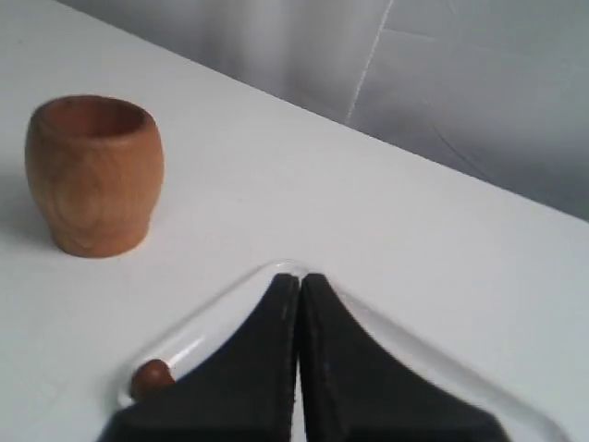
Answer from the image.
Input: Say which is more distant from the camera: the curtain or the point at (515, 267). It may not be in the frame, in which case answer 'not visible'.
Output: not visible
